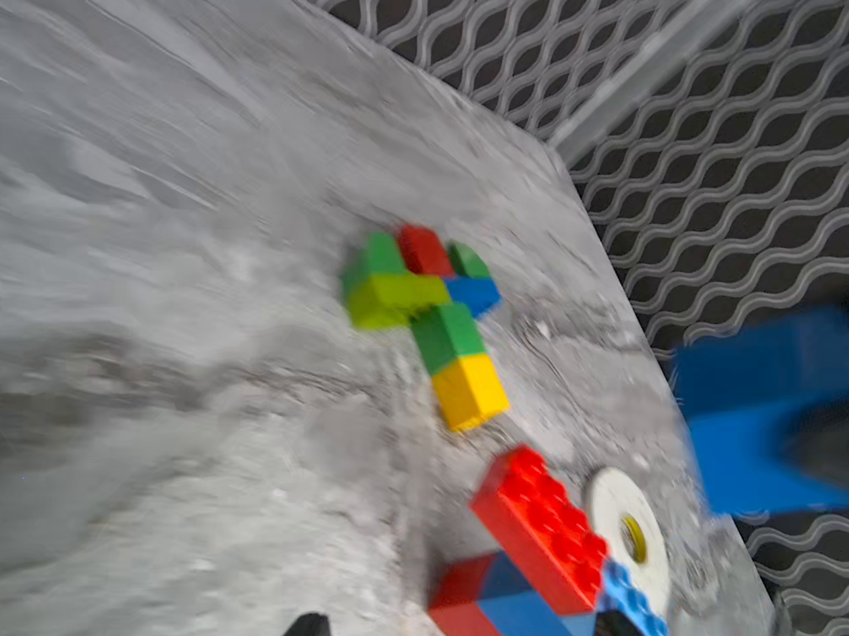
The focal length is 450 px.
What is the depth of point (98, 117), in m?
0.22
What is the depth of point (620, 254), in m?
0.76
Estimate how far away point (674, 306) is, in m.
0.71
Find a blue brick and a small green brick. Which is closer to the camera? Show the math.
Blue brick: pixel (510, 603), depth ≈ 20.9 cm
Small green brick: pixel (447, 335), depth ≈ 30.1 cm
Depths: 20.9 < 30.1
Closer to the camera: blue brick
